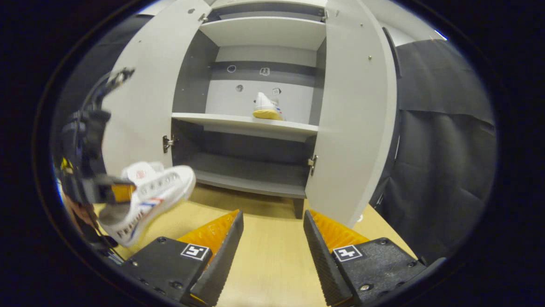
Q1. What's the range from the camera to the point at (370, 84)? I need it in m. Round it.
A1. Depth: 0.14 m.

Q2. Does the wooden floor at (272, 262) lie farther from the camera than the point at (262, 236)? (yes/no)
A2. no

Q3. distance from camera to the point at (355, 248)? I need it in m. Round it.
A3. Estimated at 0.06 m.

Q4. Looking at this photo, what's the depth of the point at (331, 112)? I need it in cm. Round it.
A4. About 29 cm.

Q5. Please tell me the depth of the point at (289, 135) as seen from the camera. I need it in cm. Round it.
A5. Around 62 cm.

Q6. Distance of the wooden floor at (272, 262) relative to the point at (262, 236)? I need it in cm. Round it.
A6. It comes to 11 cm.

